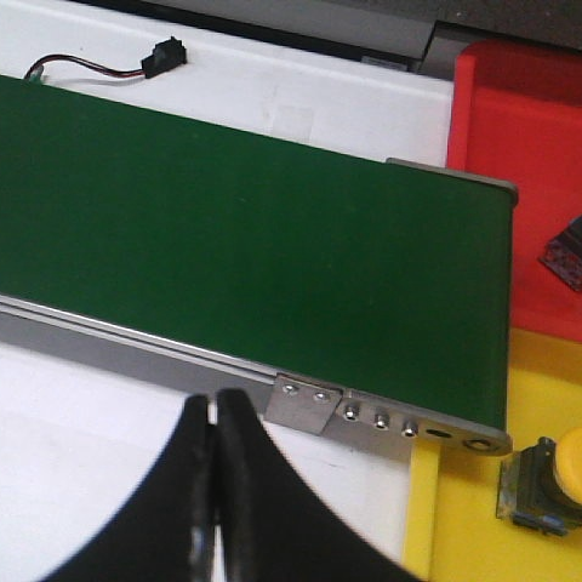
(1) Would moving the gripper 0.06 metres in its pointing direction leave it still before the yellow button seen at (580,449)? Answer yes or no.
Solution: Yes.
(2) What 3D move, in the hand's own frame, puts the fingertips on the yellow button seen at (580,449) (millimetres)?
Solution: You'd move 162 millimetres to the right, 97 millimetres down and 130 millimetres forward.
